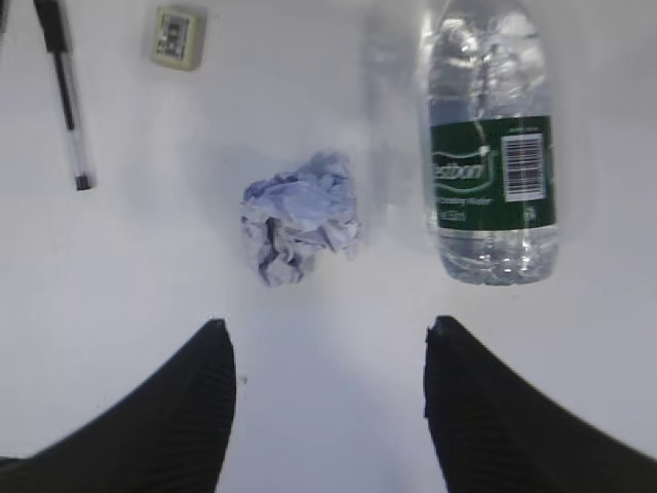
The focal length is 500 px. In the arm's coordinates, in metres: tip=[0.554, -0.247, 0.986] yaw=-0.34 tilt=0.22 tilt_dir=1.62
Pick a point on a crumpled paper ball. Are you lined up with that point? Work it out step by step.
Crumpled paper ball: pixel (300, 216)
Where the gripper would land: (344, 218)
Offset right in the image ≈ -0.021 m
Offset up in the image ≈ 0.004 m
Image right, in the arm's axes = (cos(yaw), sin(yaw)) = (cos(-0.34), sin(-0.34)) = (0.943, -0.333)
Image up, in the arm's axes = (-sin(yaw), cos(yaw)) = (0.333, 0.943)
Move = offset right * image right + offset up * image up = -0.021 * (0.943, -0.333) + 0.004 * (0.333, 0.943) = (-0.018, 0.011) m
New position = tip + move = (0.554, -0.247) + (-0.018, 0.011) = (0.536, -0.236) m
Distance to move = sqrt((-0.018)^2 + 0.011^2) = 0.021 m
Lined up (within 0.02 m)? 0.021 >= 0.02, so no
